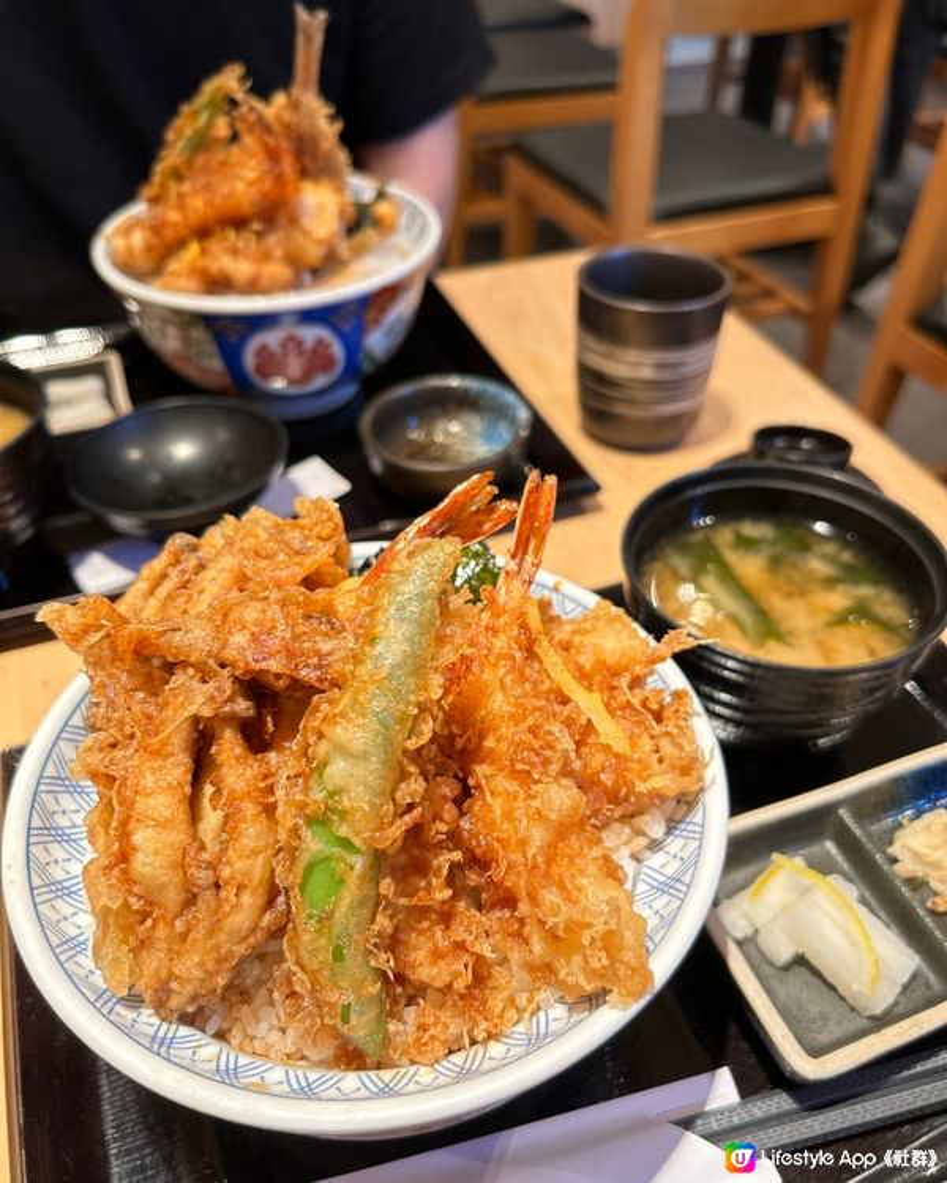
Find the distance between the white napkin at 136,551 and the camera. No need to be exact. Spell it out. twenty-three inches
How far is the white ceramic bowl at 291,325 from me, looking through this camera? No need to be exact. Spell it out. twenty-four inches
Which one is less deep in the scene, the dark ceramic cup at 646,343 or the surface at 463,723? the surface at 463,723
Compute the depth of the surface at 621,825 in camera coordinates. No need to be exact. Spell it out. seventeen inches
